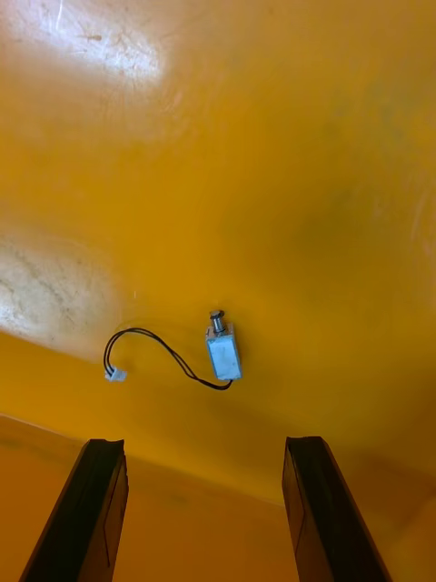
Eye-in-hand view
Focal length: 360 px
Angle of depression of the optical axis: 64°
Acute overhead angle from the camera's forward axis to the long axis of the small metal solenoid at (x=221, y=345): 16°
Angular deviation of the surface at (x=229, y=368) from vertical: 86°
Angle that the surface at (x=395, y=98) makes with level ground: 0°
